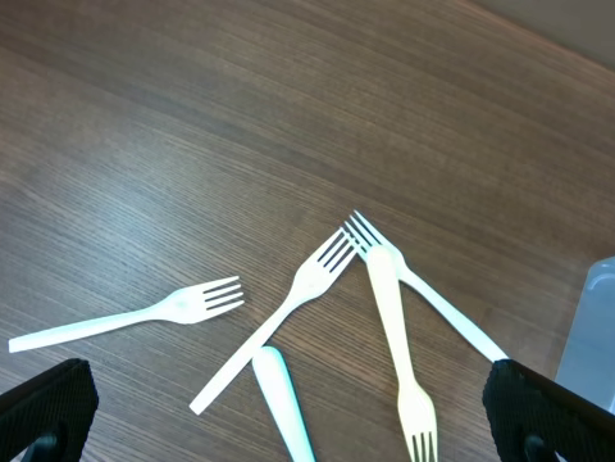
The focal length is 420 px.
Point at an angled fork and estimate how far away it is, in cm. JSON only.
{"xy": [195, 303], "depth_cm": 30.9}
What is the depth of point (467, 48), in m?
0.406
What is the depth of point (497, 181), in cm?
36.7
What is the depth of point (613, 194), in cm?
37.4
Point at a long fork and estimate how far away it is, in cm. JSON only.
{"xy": [323, 267], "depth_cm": 32.7}
